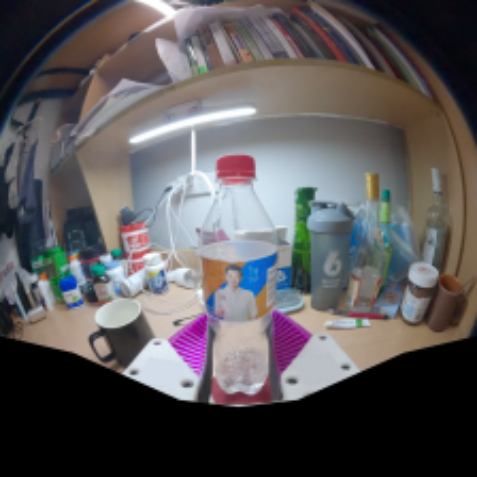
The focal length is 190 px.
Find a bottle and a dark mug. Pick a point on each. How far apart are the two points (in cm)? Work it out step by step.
Bottle: at (237, 239), depth ~ 9.2 cm
Dark mug: at (122, 337), depth ~ 19.5 cm
Offset in the image plane ~ 21.8 cm
Depth offset = 19.5 - 9.2 = 10.3 cm
Straight-line distance = sqrt(offset in the image plane**2 + depth offset**2) = sqrt(21.8**2 + 10.3**2) = 24.1 cm
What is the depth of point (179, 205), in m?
0.70
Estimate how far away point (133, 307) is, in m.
0.26
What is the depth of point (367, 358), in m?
0.19
